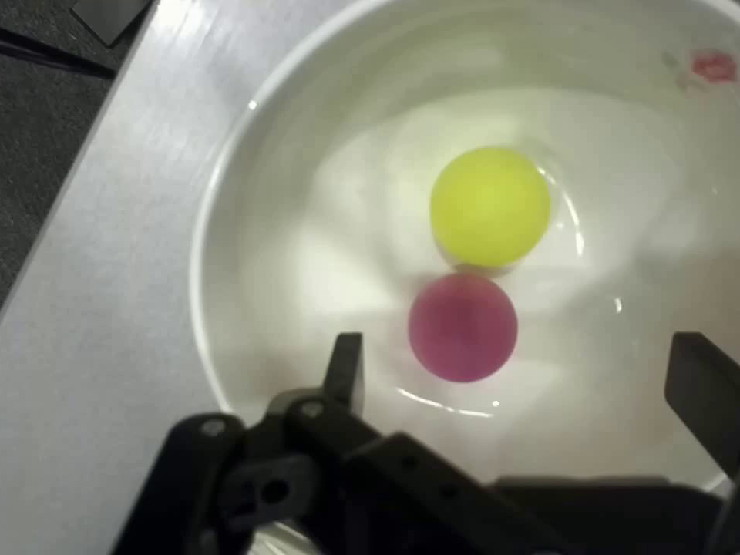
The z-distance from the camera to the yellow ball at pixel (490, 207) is 17.3 centimeters.
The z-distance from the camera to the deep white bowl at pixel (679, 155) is 17.9 centimeters.
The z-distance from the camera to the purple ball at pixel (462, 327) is 19.8 centimeters.
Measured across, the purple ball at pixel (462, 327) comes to 3.9 centimeters.
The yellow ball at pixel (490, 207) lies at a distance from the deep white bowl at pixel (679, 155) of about 6.3 centimeters.
